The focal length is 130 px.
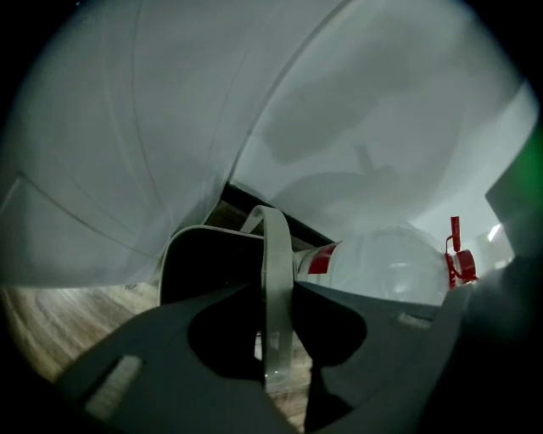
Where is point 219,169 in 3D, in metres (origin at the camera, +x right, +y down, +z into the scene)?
(-0.093, -0.083, 0.205)

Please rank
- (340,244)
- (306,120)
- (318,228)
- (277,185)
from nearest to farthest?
(306,120), (340,244), (277,185), (318,228)

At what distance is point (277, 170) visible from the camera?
29.5 cm

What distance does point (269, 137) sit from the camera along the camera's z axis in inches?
9.09

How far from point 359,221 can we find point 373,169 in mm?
202

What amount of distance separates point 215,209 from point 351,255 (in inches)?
15.90

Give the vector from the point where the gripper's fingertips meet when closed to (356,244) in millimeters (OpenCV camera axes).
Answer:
(166, 3, 126)

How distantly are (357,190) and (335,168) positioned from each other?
90 mm

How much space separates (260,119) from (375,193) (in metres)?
0.315

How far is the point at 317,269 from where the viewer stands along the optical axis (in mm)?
262

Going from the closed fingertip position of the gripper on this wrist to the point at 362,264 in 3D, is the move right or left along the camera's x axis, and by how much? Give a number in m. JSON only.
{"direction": "right", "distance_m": 0.155}

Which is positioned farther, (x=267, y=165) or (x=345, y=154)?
(x=267, y=165)

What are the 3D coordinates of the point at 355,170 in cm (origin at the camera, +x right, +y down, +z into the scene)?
(18.1, -10.3, 24.2)

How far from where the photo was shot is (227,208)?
42.6 cm

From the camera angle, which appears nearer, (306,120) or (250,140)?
(306,120)

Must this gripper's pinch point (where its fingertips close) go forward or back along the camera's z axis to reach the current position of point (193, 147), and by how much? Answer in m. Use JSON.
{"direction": "back", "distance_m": 0.019}

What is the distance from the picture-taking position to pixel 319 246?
55.1 centimetres

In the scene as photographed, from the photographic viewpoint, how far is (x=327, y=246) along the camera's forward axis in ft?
1.025

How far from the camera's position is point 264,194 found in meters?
0.375

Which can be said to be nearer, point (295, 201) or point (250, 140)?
point (250, 140)

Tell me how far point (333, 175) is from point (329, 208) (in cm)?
12.1

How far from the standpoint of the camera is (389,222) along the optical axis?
334 millimetres

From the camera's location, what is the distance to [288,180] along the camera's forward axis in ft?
1.030

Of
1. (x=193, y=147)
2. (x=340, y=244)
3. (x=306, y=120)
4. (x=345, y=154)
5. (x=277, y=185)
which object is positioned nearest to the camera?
(x=193, y=147)

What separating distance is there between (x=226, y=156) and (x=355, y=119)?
0.742ft

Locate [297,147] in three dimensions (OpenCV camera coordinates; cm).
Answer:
(4.9, -14.1, 23.7)

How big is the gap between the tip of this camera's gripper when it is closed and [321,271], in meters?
0.179
